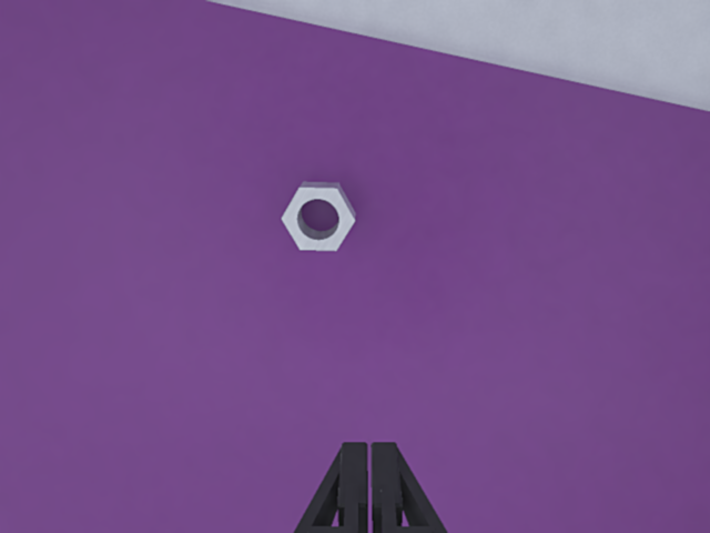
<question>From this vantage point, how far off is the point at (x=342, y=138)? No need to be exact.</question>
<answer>I'd estimate 13 cm.</answer>
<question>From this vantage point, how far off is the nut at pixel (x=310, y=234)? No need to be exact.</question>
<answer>I'd estimate 13 cm.</answer>
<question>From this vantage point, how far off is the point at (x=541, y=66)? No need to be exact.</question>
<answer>I'd estimate 12 cm.</answer>
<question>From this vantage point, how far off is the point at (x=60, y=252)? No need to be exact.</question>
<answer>I'd estimate 14 cm.</answer>
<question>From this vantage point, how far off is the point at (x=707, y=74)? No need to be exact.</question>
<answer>I'd estimate 12 cm.</answer>
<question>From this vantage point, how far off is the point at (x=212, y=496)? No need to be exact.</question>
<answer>I'd estimate 17 cm.</answer>
